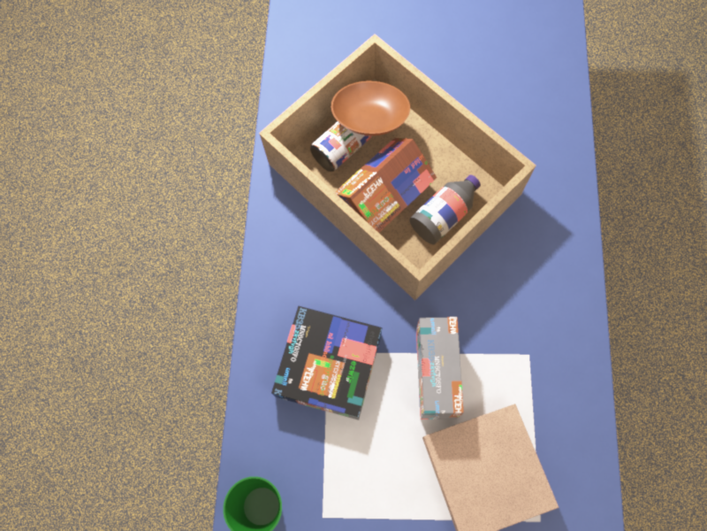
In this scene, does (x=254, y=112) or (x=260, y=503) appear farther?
(x=254, y=112)

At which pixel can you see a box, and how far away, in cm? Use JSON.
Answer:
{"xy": [490, 472], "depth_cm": 108.3}

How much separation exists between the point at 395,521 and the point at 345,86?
80.6cm

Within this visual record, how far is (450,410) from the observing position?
1060mm

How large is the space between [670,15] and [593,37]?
0.884 ft

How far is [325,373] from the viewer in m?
1.126

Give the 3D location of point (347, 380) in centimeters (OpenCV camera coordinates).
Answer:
(-1.0, 19.4, 112.2)

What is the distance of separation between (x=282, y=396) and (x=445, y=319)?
30.7 centimetres

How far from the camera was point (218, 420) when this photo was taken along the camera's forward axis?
1.767 metres

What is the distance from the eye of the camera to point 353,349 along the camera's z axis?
113.9 centimetres

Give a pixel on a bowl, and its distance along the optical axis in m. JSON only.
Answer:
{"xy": [370, 108], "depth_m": 1.270}

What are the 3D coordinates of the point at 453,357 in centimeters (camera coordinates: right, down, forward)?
(16.5, 15.2, 108.7)

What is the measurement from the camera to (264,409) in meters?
1.161

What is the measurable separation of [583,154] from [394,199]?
1.325ft

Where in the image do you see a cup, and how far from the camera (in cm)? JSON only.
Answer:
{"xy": [252, 505], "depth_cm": 110.6}

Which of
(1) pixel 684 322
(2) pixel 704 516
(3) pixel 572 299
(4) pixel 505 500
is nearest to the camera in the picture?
(4) pixel 505 500

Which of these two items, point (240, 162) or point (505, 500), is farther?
point (240, 162)

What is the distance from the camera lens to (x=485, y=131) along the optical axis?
1.192 m

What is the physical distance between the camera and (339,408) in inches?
43.57

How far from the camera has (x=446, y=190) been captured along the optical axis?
121.6 centimetres
